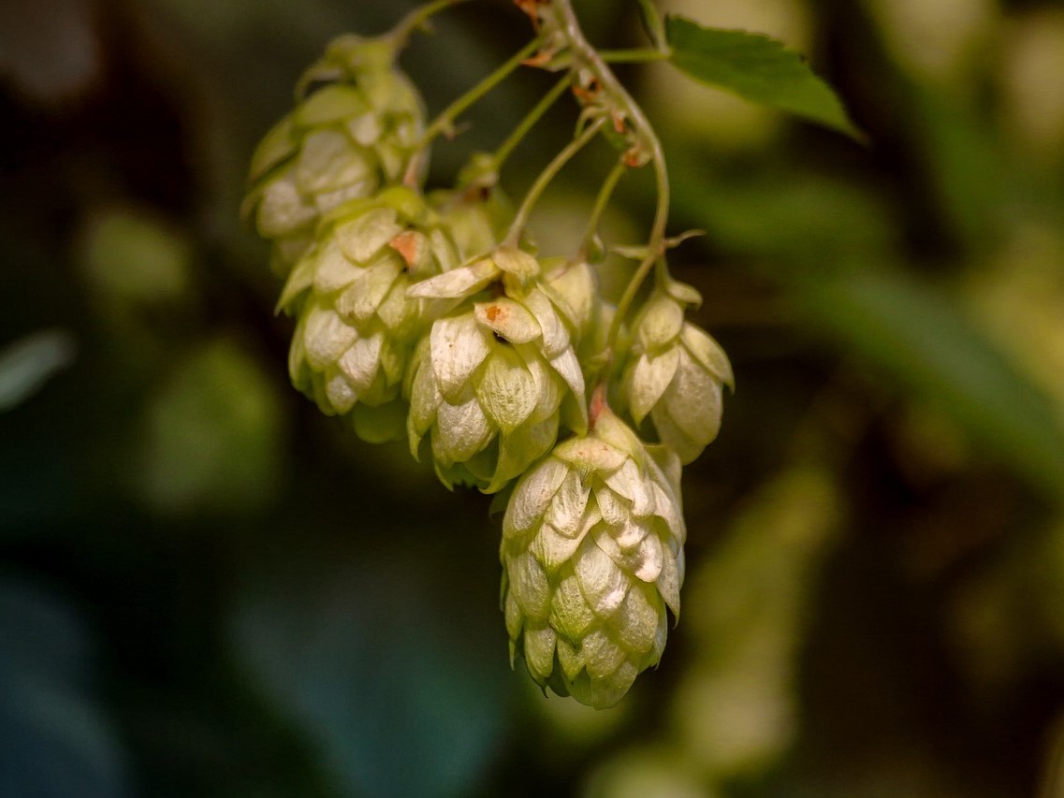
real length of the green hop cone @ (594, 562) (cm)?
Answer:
3.3 centimetres
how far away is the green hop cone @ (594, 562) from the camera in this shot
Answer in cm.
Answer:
18.6 centimetres
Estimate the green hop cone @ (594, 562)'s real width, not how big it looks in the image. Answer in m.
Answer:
0.021 metres
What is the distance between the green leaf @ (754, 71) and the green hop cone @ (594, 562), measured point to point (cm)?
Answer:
6.7 centimetres
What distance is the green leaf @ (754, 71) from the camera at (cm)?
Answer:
20.8 centimetres
